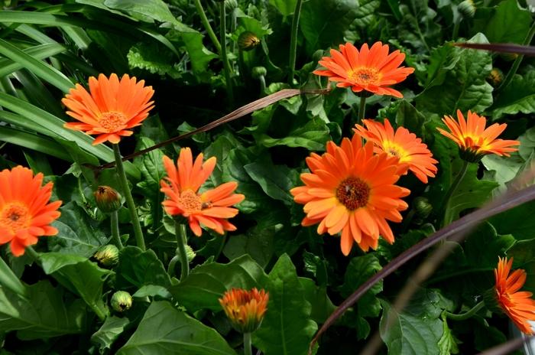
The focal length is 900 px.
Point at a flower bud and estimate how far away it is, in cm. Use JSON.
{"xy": [244, 308], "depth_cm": 61.7}
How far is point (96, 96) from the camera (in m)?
0.704
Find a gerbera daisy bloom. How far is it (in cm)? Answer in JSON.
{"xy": [352, 194], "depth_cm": 69.0}
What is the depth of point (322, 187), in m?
0.692
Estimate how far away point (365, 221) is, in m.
0.674
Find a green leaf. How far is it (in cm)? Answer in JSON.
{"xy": [217, 282], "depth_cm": 71.3}
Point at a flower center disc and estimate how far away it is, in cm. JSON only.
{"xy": [353, 193], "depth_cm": 69.0}
